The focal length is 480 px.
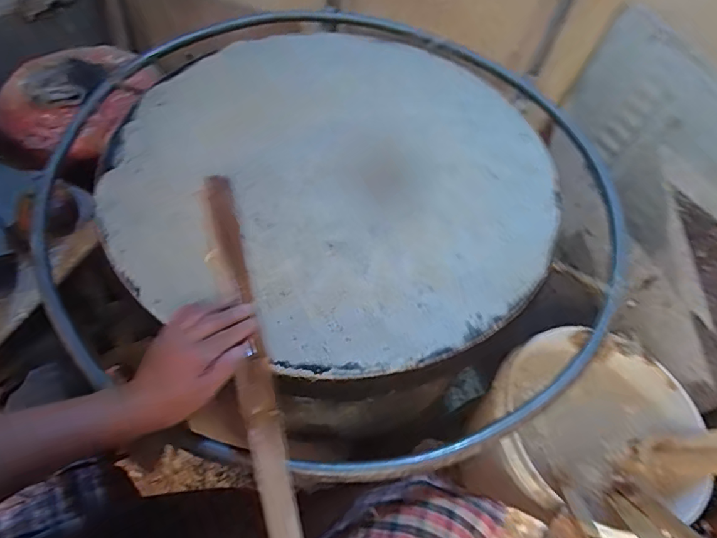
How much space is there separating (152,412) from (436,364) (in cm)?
29.0

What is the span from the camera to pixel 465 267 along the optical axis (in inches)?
23.84

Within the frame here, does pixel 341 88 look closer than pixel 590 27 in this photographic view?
Yes

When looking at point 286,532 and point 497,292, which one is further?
point 497,292

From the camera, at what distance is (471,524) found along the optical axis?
51.5 cm

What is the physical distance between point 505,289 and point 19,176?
0.90m

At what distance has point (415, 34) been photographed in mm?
895

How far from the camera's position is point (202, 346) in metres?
0.47

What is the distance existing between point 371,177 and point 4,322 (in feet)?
1.98

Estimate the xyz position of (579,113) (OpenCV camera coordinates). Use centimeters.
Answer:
(44.1, -31.1, 96.6)

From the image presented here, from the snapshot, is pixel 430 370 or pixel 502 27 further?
pixel 502 27

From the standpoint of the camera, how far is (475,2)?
96.9 cm

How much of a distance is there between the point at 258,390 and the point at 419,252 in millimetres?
260

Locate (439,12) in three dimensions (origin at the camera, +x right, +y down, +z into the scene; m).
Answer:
(0.172, -0.547, 1.002)

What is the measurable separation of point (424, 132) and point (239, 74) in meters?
0.32

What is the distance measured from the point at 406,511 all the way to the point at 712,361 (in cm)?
61.1

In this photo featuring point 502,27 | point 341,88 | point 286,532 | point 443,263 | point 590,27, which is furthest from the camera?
point 502,27

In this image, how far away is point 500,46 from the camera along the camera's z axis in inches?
39.72

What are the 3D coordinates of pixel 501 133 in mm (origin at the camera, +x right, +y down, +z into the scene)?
(216, -206, 728)

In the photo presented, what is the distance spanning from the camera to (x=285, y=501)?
45.0 cm

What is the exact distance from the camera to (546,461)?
0.73 m

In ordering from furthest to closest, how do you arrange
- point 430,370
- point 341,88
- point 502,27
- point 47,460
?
point 502,27, point 341,88, point 430,370, point 47,460

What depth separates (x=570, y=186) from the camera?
1003 mm
